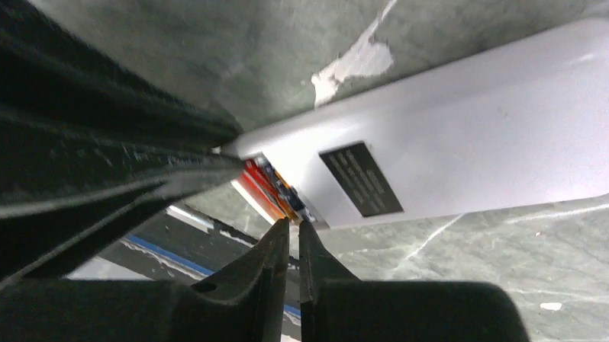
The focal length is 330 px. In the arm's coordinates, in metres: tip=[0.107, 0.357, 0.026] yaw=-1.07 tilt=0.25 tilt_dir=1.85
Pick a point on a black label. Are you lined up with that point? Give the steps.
Black label: at (350, 161)
Where the gripper would land: (302, 196)
Offset right in the image ≈ 0.022 m
Offset up in the image ≈ 0.044 m
Image right, in the arm's axes = (cos(yaw), sin(yaw)) = (cos(-1.07), sin(-1.07)) = (0.480, -0.877)
Image up, in the arm's axes = (-sin(yaw), cos(yaw)) = (0.877, 0.480)
Move = offset right * image right + offset up * image up = 0.022 * (0.480, -0.877) + 0.044 * (0.877, 0.480) = (0.049, 0.002) m
New position = tip + move = (0.107, 0.357) + (0.049, 0.002) = (0.156, 0.359) m
Length of the move = sqrt(0.049^2 + 0.002^2) = 0.049 m
Lined up (within 0.02 m)? 0.049 >= 0.02, so no
